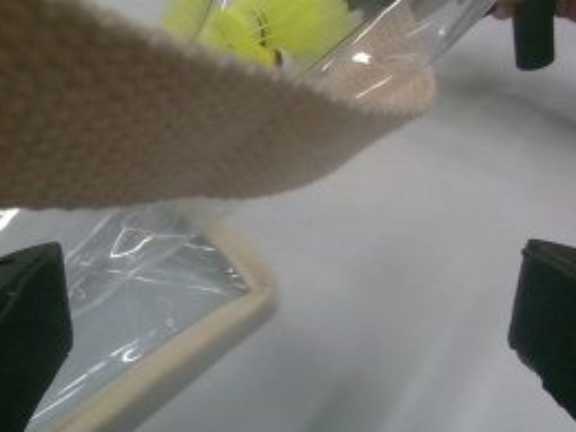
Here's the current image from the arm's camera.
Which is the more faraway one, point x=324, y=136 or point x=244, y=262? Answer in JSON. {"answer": "point x=244, y=262"}
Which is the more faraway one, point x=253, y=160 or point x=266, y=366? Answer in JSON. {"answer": "point x=266, y=366"}
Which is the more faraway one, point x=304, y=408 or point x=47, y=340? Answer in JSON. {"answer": "point x=304, y=408"}
